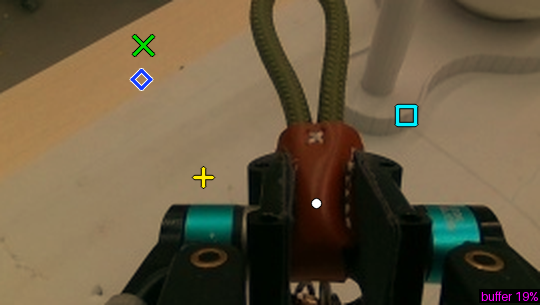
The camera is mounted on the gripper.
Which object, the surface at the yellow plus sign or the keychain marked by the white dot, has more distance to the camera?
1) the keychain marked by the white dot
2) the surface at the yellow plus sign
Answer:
2)
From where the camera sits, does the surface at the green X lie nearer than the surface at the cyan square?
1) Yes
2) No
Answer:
2)
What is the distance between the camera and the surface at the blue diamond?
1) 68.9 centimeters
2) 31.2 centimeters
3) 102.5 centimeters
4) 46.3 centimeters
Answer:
2)
